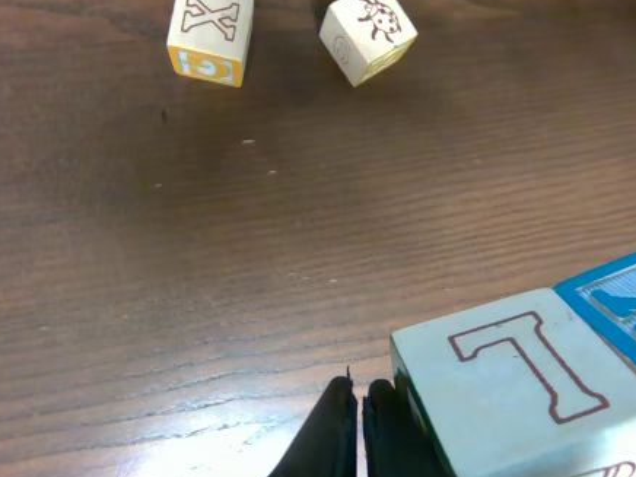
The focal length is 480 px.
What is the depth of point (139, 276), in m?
0.203
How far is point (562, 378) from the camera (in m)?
0.070
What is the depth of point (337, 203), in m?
0.227
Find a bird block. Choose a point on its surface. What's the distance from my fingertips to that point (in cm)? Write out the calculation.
Where the fingertips would meet: at (358, 403), depth: about 9.5 cm
Bird block: at (368, 32), depth: about 20.6 cm
Forward = object depth - fingertip depth = 20.6 - 9.5 = 11.1 cm
Right of the fingertips: about 0.3 cm
Down from the fingertips: about -12.2 cm
Straight-line distance = sqrt(forward^2 + right^2 + down^2) = sqrt(11.1^2 + 0.3^2 + (-12.2)^2) = 16.5 cm
